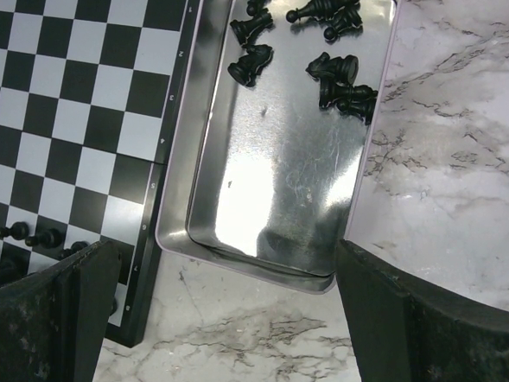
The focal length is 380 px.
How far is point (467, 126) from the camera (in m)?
0.228
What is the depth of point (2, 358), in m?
0.077
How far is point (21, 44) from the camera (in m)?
0.310
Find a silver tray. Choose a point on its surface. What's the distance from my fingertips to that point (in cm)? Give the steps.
Where the fingertips would meet: pixel (224, 248), depth ≈ 14.9 cm
Silver tray: pixel (267, 151), depth ≈ 26.3 cm
Forward = object depth - fingertip depth = 26.3 - 14.9 = 11.4 cm
Right of the fingertips ≈ 2.6 cm
Down from the fingertips ≈ -5.3 cm
Straight-line distance = sqrt(forward^2 + right^2 + down^2) = sqrt(11.4^2 + 2.6^2 + (-5.3)^2) = 12.8 cm
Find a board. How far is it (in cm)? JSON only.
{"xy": [51, 75], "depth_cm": 30.1}
